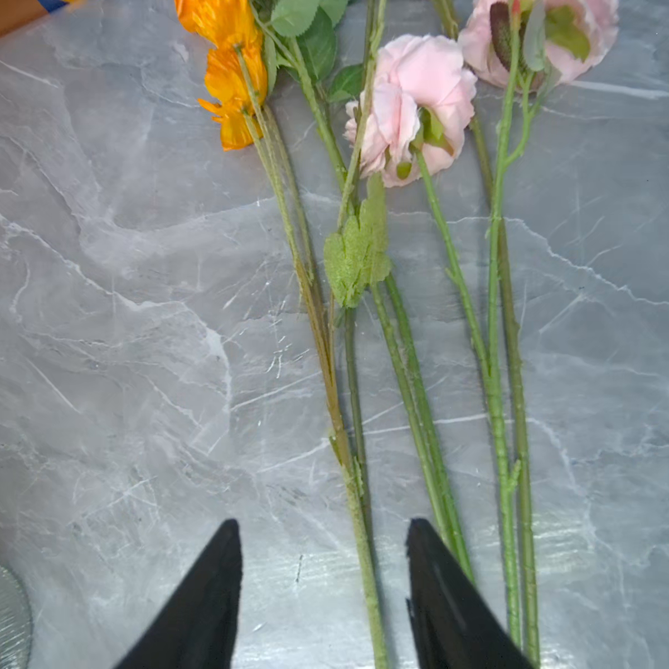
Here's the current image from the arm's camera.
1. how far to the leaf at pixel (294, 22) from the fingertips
24.8 cm, roughly.
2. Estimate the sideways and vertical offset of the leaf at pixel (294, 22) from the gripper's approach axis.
The gripper should go 1.4 cm to the left and 13.6 cm up.
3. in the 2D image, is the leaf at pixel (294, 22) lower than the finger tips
No.
